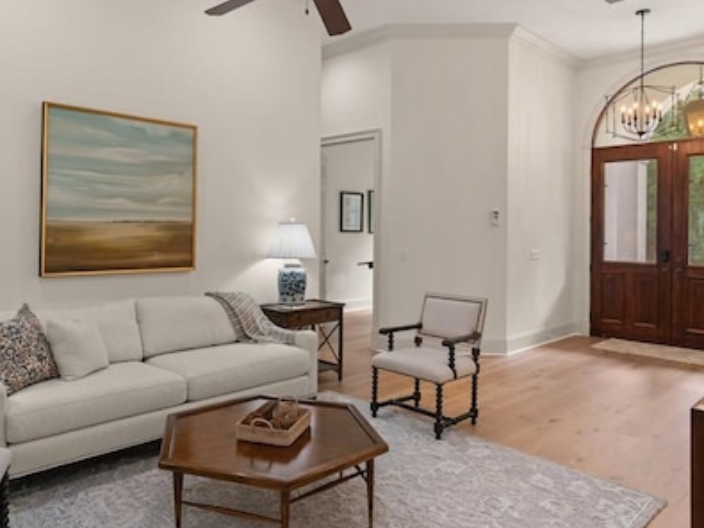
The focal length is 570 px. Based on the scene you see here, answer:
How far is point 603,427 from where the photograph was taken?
13.5ft

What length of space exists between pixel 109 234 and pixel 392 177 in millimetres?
3223

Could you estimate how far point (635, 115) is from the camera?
6.11 m

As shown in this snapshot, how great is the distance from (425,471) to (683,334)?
4893 millimetres

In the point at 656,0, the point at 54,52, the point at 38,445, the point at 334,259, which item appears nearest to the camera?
the point at 38,445

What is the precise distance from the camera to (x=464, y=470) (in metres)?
3.30

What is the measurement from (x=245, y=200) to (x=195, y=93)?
953 millimetres

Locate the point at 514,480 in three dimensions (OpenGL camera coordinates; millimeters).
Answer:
(866, -1161, -3193)

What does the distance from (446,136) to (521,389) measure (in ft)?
9.06

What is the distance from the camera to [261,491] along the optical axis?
2.92 meters

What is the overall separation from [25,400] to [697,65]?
7308 millimetres

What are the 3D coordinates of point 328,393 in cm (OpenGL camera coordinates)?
(-20, -106, -475)

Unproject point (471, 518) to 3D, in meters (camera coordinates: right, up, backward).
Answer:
(0.55, -1.19, -2.78)

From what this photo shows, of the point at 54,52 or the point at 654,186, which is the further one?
the point at 654,186

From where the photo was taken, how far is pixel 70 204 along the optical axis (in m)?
3.69

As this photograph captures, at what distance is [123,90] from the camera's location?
3.96m

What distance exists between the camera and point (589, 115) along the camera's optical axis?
286 inches

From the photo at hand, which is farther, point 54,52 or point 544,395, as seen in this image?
point 544,395

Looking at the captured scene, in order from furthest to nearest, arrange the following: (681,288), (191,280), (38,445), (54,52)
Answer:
(681,288)
(191,280)
(54,52)
(38,445)

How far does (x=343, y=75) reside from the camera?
6591 mm

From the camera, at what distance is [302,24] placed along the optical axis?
5.15 meters

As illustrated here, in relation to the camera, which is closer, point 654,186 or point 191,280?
point 191,280

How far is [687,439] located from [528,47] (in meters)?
4.35
